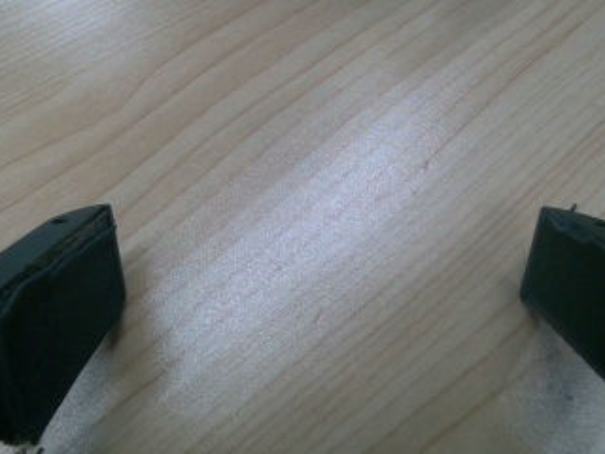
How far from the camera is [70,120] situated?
11.4 cm

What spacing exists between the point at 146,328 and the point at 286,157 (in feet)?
0.18

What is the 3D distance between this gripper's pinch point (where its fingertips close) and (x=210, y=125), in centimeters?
4.6

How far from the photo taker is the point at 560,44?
13.1cm

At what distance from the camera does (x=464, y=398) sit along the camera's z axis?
9.0 centimetres

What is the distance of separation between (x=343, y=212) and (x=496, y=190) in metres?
0.04

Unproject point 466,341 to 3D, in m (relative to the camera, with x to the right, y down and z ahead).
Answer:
(0.038, 0.026, 0.095)

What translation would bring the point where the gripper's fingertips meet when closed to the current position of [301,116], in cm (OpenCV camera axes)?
(-0.9, -3.4, 0.6)

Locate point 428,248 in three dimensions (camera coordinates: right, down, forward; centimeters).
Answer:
(3.1, 0.5, 10.3)

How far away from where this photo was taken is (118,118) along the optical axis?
115 mm

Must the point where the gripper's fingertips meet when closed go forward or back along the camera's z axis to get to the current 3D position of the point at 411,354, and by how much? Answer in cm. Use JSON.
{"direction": "back", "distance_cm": 1.9}

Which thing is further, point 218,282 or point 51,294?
point 218,282

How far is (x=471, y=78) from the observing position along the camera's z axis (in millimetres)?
124

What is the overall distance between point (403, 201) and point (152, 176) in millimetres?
67

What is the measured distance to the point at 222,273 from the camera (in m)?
0.10

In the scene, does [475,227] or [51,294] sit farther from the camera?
[475,227]

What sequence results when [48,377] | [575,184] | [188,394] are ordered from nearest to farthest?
1. [48,377]
2. [188,394]
3. [575,184]

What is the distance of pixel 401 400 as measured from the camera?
3.52 inches

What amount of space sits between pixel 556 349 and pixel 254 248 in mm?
74

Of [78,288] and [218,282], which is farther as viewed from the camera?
[218,282]

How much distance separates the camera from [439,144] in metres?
0.12

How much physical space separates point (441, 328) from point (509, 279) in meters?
0.02

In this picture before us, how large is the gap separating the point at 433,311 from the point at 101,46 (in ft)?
0.40

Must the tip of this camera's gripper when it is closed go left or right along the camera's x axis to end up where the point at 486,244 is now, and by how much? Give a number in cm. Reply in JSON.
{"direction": "right", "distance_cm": 3.8}

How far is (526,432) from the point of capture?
8.8 cm

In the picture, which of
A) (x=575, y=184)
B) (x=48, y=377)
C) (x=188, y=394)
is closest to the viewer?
(x=48, y=377)

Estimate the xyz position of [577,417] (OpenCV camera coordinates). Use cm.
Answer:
(6.0, 4.1, 8.9)
